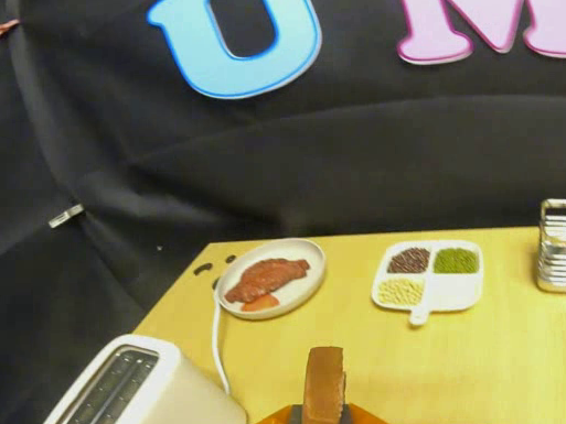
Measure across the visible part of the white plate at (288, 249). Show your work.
Real size: about 21.9 cm
Edges: (220, 304), (325, 255)
Apparent size = sqrt((325 - 220)^2 + (304 - 255)^2) = 116 px
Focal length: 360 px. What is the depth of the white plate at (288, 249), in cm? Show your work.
Distance from the camera = focal length * real size / apparent size = 360 * 21.9 / 116 = 68.0 cm
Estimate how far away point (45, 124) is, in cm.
68.7
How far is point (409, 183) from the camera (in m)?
0.656
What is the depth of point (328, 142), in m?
0.645
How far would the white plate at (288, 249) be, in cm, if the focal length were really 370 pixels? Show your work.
Distance from the camera = focal length * real size / apparent size = 370 * 21.9 / 116 = 69.9 cm
